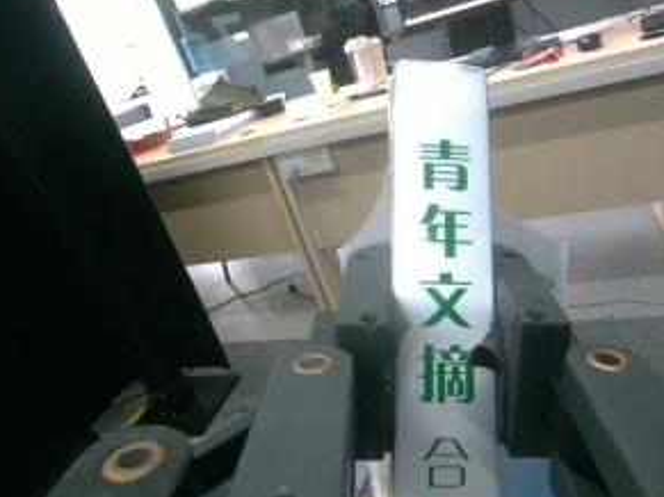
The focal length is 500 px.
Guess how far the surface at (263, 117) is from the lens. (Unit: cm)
174.6 centimetres.
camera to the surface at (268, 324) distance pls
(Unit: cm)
197.0 centimetres.
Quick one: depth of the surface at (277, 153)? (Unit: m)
1.493 metres.
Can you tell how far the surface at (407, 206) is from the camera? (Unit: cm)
9.1 centimetres.
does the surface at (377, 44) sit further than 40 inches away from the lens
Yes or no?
Yes.
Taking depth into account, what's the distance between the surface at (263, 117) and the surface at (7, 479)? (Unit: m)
1.249 metres.
